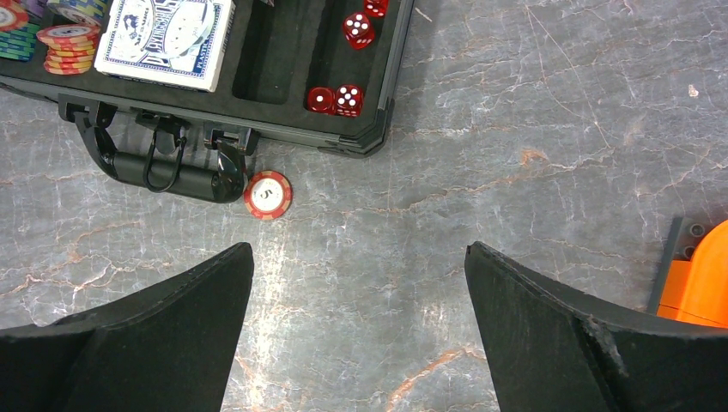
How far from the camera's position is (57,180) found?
1.071 feet

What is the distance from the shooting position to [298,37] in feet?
0.891

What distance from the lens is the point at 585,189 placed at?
0.897ft

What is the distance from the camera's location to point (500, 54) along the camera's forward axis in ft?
0.950

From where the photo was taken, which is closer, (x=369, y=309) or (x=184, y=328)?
(x=184, y=328)

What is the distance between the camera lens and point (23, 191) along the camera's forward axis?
0.330 meters

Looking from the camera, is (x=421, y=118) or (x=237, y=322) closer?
(x=237, y=322)

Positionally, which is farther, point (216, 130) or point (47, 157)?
point (47, 157)

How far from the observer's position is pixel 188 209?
1.014ft

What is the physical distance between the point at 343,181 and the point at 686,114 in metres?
0.258

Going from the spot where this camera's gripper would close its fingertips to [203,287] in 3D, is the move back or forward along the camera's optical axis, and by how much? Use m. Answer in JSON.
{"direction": "back", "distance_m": 0.047}

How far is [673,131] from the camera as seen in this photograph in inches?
10.62

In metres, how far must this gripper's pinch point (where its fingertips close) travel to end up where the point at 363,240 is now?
0.140

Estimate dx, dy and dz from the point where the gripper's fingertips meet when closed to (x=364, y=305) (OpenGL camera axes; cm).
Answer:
(0.3, -5.8, -13.5)

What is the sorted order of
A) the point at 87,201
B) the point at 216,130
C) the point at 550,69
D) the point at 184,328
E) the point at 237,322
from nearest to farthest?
the point at 184,328 → the point at 237,322 → the point at 216,130 → the point at 550,69 → the point at 87,201

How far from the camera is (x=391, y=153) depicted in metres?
0.293

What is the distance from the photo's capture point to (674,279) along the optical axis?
24.7 centimetres

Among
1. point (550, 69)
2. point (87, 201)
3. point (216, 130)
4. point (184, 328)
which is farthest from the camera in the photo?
point (87, 201)

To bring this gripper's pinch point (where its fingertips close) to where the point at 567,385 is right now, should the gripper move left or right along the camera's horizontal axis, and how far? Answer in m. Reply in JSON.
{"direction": "right", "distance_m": 0.044}

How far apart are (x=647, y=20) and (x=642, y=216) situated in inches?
5.89

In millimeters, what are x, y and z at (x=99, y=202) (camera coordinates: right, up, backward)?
(-229, 4, -320)

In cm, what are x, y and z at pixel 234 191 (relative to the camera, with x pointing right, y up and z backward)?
(-9.9, 1.2, -28.7)

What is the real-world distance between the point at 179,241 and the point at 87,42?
0.162 metres

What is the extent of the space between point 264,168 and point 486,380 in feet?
0.772

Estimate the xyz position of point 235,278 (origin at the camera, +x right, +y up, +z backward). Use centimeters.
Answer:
(-4.4, -2.5, -12.8)

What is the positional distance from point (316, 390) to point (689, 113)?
0.346 m

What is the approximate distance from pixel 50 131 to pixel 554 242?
43.8 cm
